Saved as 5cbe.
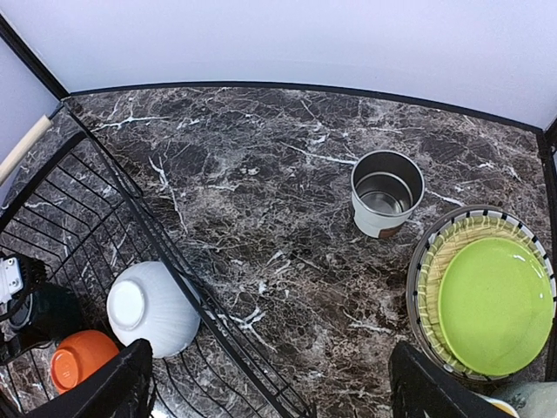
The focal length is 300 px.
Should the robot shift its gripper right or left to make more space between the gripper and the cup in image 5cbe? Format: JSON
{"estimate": "right"}
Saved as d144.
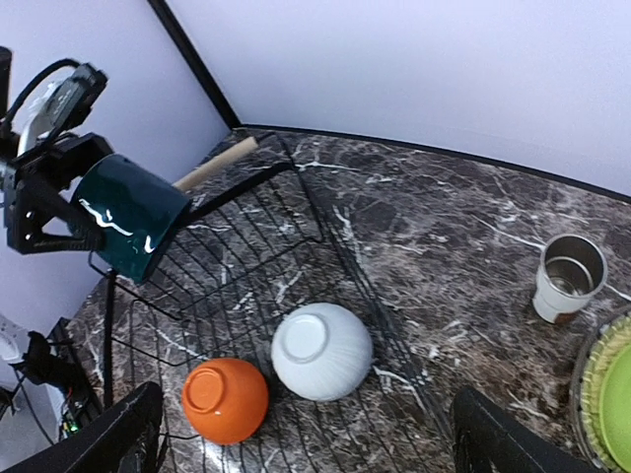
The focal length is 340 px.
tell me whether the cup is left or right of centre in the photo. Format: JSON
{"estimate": "right"}
